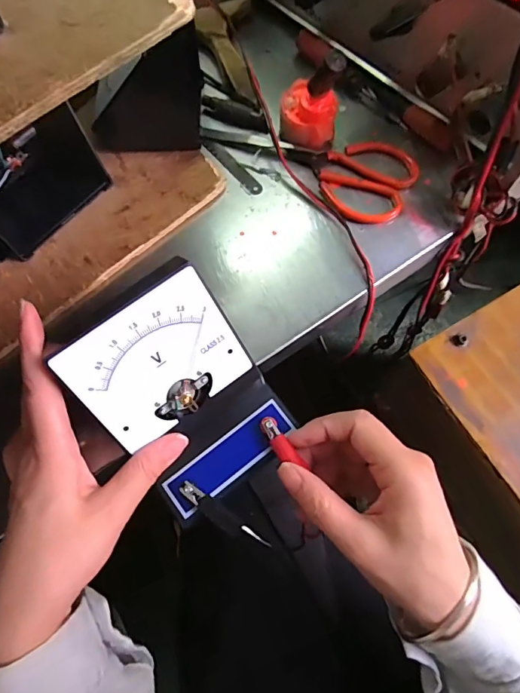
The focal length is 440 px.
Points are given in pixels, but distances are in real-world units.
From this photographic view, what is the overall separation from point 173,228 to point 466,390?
30.9 cm

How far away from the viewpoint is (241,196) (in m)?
0.364

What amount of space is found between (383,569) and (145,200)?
1.026 feet

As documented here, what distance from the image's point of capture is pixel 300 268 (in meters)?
0.339

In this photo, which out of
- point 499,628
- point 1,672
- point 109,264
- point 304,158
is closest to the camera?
point 1,672

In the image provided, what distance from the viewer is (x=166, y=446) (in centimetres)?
26.4

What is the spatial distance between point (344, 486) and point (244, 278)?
16.7 centimetres

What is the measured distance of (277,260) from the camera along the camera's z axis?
0.343 m

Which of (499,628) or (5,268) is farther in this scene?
(5,268)

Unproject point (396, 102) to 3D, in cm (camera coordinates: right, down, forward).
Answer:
(12.2, -21.8, 38.4)

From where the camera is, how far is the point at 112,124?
0.363 m

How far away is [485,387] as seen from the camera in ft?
1.386

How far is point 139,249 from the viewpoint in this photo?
0.345m

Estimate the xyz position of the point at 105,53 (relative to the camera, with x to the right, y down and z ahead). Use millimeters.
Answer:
(-80, -151, 219)

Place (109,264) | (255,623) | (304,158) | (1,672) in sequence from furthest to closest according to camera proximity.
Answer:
(255,623) → (304,158) → (109,264) → (1,672)

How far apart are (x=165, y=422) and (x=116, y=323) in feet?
0.231

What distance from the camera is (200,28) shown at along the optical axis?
1.371 ft

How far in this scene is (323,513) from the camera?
0.810ft

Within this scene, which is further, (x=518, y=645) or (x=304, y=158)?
(x=304, y=158)

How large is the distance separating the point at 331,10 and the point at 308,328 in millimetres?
303

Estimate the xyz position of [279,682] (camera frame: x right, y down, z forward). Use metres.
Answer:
(0.017, 0.293, 0.390)

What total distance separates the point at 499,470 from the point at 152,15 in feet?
1.419
